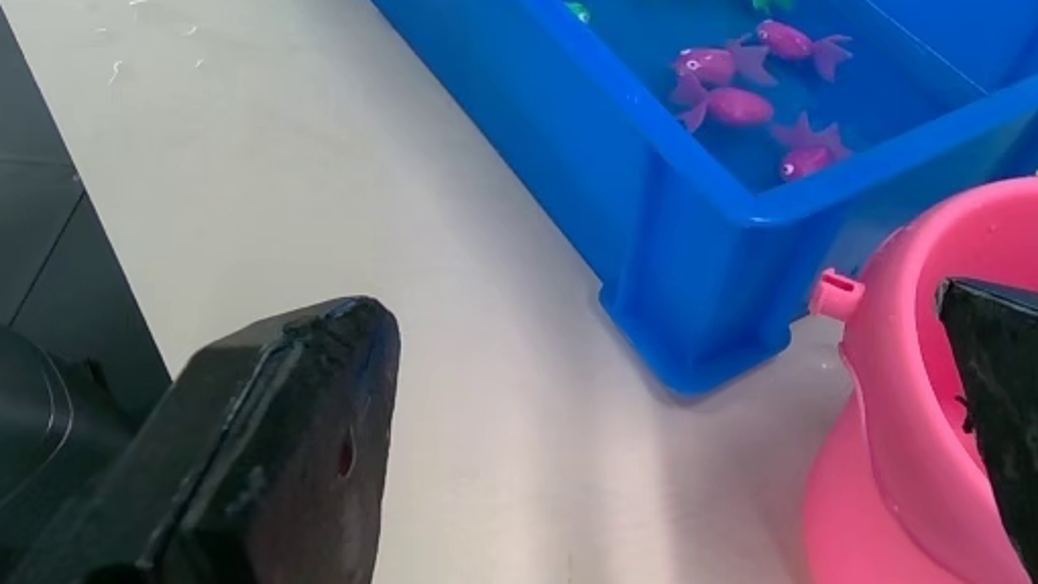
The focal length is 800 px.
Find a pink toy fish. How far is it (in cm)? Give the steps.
Position in the image: (792, 45)
Opposite edges: (761, 23), (842, 61)
Span in the image = √((842 - 761)² + (61 - 23)²) = 89 px
True span ≈ 3.7 cm
Depth = focal length × true span / span in the image = 800 × 3.7 / 89 = 33.3 cm
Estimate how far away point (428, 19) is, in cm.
29.5
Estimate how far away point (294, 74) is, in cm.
31.1
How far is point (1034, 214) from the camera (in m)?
0.177
